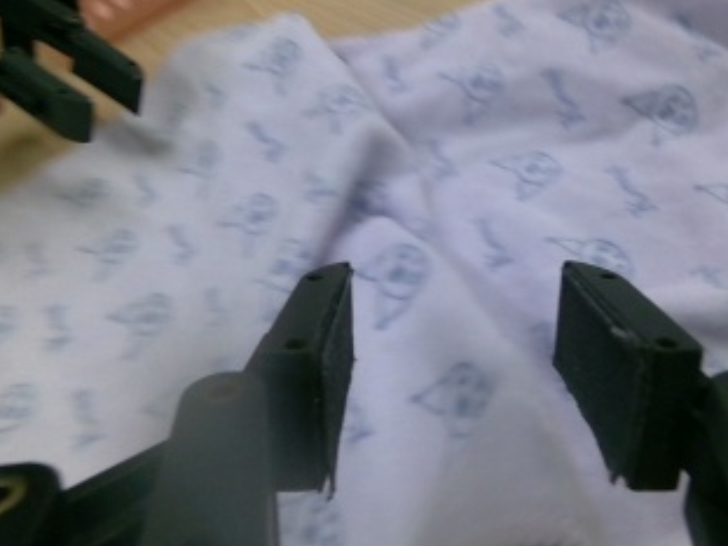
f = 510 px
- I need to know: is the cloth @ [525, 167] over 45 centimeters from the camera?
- no
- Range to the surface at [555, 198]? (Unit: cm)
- 19.6 centimeters
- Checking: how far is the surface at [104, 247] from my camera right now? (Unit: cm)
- 26.2 centimeters
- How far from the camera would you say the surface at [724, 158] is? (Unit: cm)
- 18.1 centimeters
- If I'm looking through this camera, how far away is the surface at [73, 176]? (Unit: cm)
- 30.8 centimeters
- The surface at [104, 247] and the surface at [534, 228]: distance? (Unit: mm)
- 205 millimeters
